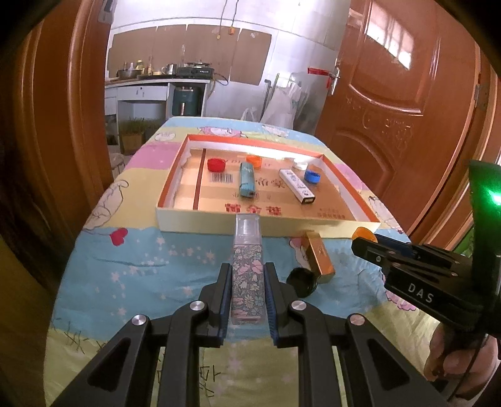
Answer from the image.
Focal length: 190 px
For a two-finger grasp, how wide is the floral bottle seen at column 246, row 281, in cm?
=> 1.9 centimetres
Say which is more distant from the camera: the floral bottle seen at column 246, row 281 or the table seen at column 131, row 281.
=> the table
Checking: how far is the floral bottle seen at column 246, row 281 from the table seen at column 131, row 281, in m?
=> 0.111 metres
